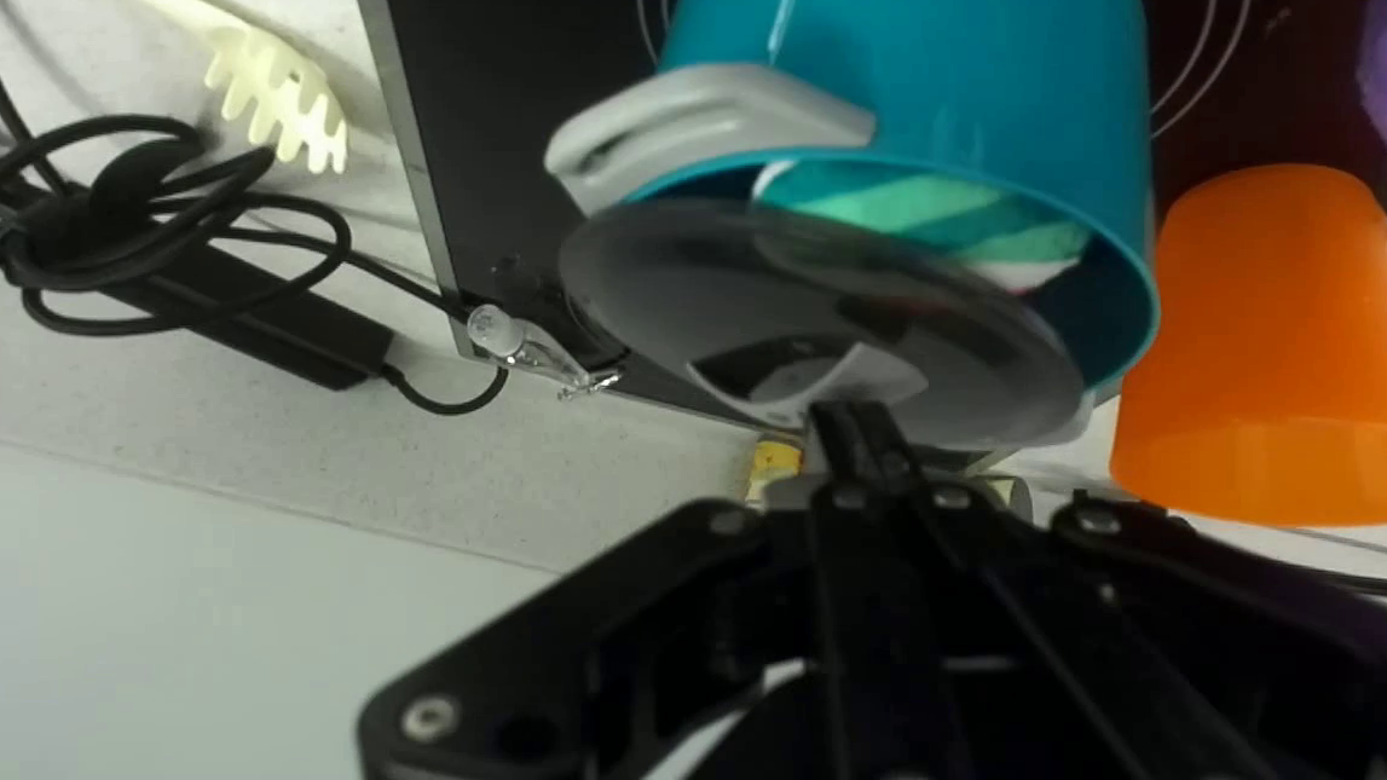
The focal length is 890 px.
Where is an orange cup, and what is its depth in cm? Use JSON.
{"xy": [1282, 356], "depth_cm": 19.8}
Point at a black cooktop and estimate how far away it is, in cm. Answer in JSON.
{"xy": [495, 67], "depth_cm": 26.4}
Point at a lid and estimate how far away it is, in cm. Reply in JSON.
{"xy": [738, 283], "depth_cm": 15.8}
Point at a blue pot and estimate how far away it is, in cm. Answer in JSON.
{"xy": [931, 44], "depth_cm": 14.6}
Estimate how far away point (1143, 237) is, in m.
0.15
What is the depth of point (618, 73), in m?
0.26
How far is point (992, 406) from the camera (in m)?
0.17
